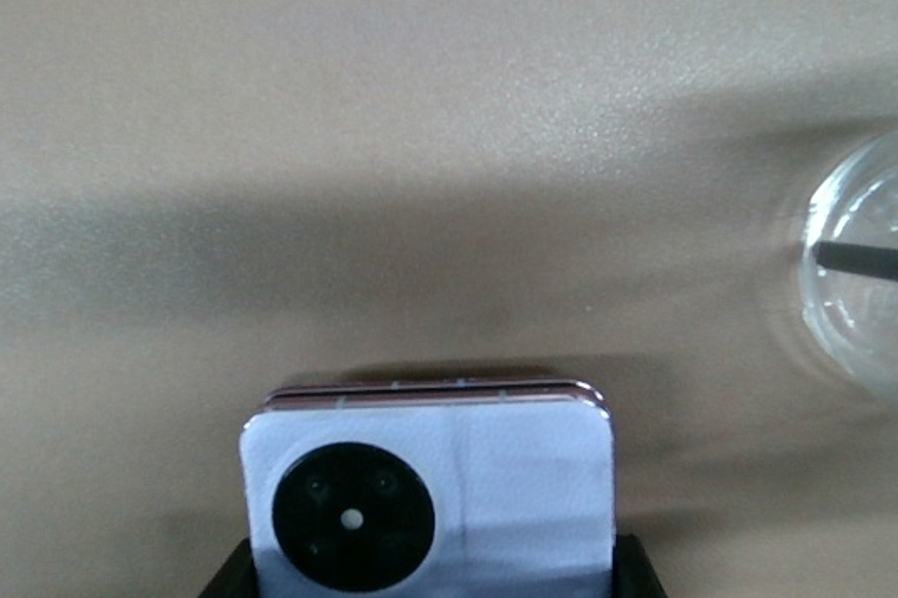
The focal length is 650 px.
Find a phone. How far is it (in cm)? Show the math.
Position in the image: (435, 524)
Endpoints: (252, 547), (611, 547)
Apparent size = 611 − 252 = 359 px
Actual size ≈ 7.1 cm
Depth = focal length × actual size ÷ apparent size = 650 × 7.1 ÷ 359 = 12.9 cm
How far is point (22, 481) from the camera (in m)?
0.163
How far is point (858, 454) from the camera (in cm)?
15.8
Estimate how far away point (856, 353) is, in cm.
15.3
